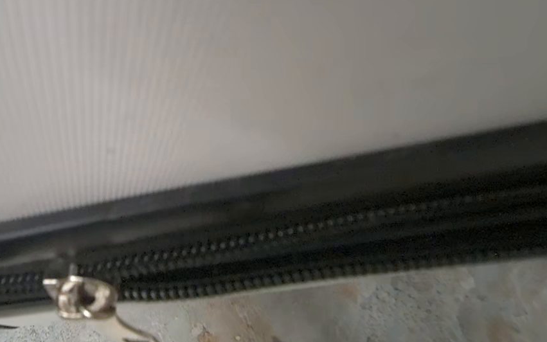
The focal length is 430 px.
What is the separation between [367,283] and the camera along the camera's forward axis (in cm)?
20.1

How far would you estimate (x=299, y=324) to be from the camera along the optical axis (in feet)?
0.63

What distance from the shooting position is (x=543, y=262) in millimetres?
211

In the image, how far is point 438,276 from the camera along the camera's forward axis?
0.20 metres

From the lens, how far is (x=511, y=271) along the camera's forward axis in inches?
8.21
